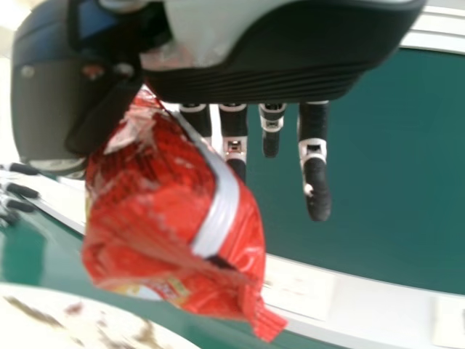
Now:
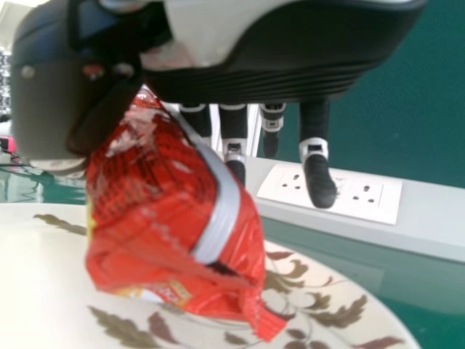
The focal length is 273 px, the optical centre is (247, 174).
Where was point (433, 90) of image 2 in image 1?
[380, 188]
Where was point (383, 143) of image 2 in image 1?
[327, 236]
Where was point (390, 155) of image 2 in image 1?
[333, 249]
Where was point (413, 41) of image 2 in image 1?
[366, 137]
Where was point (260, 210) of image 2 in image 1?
hidden
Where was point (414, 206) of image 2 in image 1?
[348, 302]
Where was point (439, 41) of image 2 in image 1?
[392, 137]
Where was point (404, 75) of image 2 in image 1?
[353, 172]
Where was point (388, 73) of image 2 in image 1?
[338, 168]
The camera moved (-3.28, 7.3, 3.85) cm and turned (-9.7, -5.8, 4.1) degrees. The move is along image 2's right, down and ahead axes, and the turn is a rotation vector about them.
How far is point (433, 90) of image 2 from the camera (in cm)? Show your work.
Same point in image 1: (380, 188)
Lens distortion: too large to triangulate
Depth by eye: about 39.2 cm
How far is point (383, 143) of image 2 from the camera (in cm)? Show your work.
Same point in image 1: (327, 236)
Lens distortion: too large to triangulate
Depth by eye: about 43.3 cm
